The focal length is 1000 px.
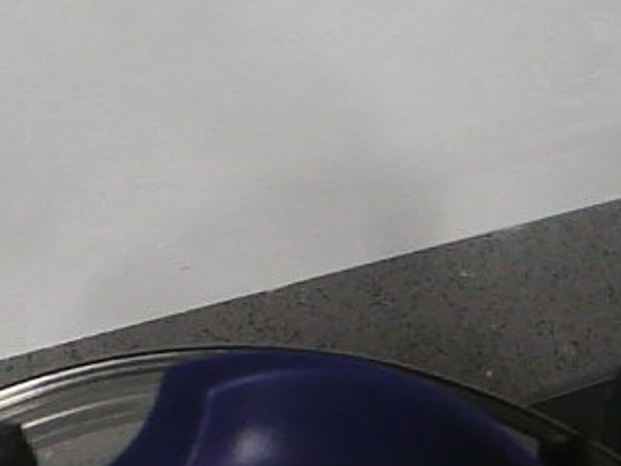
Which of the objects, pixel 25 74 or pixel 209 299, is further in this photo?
pixel 209 299

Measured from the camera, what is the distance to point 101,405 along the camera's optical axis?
202mm

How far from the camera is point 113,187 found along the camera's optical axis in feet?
1.28

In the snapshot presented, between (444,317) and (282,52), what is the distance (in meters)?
0.15

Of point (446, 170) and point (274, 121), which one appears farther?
point (446, 170)

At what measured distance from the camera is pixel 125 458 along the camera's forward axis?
0.11m

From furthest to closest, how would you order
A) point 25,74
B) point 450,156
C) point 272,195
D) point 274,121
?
point 450,156
point 272,195
point 274,121
point 25,74

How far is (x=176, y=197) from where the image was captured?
1.332ft

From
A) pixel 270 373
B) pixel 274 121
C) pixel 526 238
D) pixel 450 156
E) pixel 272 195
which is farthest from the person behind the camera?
pixel 526 238

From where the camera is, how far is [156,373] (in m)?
0.20

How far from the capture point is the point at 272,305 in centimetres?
46.0

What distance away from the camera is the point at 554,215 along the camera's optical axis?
51.9 centimetres

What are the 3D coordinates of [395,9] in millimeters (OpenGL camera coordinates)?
(33, 87, -389)

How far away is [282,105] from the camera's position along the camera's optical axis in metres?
0.40

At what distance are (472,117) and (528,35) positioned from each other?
0.04 metres

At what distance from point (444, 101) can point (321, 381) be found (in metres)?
0.34

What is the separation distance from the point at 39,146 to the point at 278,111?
94 mm

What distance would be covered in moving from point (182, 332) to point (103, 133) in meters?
0.11

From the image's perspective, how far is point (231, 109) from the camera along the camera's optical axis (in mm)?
388

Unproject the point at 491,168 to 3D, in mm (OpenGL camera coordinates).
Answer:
(85, 30, -476)

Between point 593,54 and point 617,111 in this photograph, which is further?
point 617,111

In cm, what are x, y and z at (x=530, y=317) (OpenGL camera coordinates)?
(10.1, -3.9, -46.6)

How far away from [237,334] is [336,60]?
5.14 inches
